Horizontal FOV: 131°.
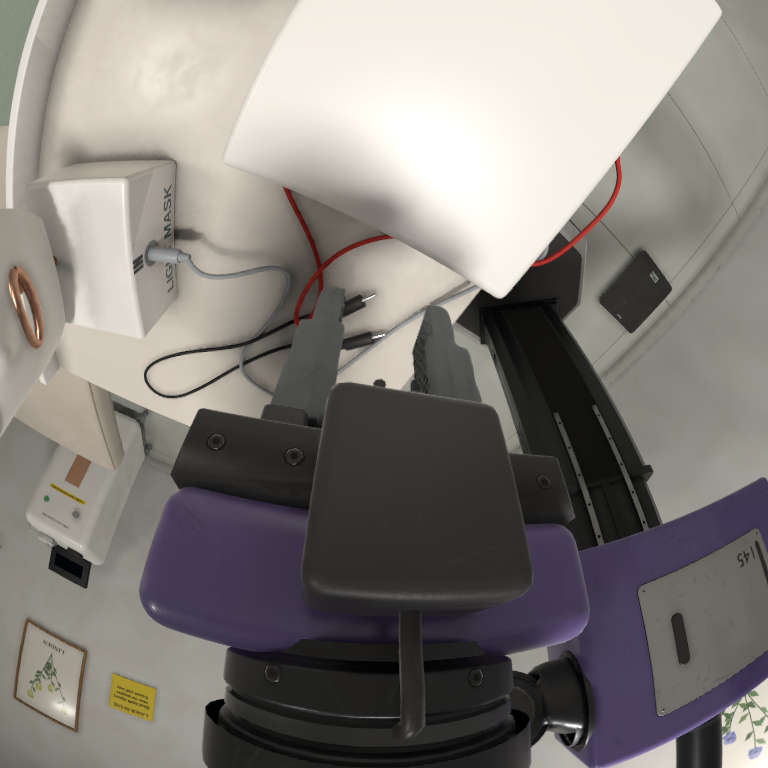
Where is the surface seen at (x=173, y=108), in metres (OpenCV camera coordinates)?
(-0.163, -0.214, 0.159)

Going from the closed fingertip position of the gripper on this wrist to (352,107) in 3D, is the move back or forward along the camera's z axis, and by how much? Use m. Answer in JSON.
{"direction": "back", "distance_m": 0.053}

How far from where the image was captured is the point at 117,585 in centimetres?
132.4

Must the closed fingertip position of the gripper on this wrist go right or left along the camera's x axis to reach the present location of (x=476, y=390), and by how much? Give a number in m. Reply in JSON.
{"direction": "right", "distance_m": 0.033}

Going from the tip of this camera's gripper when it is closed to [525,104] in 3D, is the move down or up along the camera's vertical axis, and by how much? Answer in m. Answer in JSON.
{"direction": "up", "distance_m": 0.088}

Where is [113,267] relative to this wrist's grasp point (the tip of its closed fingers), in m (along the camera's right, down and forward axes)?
(-0.202, -0.058, 0.028)

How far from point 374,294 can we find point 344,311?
0.099ft

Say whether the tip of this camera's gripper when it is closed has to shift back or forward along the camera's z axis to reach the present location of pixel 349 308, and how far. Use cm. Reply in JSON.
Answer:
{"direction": "forward", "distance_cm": 12.7}

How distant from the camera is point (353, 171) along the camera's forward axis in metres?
0.123

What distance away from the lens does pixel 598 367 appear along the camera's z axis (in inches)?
54.30

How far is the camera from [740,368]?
738mm

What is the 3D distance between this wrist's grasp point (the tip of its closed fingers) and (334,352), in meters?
0.051

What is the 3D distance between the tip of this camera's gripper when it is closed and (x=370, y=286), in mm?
137

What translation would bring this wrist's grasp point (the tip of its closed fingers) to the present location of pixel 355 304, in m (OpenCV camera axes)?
(-0.023, -0.038, 0.125)

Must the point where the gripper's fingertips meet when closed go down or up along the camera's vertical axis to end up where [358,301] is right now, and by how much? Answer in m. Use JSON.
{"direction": "up", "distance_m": 0.041}

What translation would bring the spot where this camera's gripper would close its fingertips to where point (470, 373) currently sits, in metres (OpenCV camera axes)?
(0.032, 0.026, -0.038)

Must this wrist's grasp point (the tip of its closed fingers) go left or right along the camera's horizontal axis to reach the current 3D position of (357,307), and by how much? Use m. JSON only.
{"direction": "left", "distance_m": 0.021}

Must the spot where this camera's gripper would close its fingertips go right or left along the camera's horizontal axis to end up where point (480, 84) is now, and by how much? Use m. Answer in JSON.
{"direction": "right", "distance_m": 0.040}
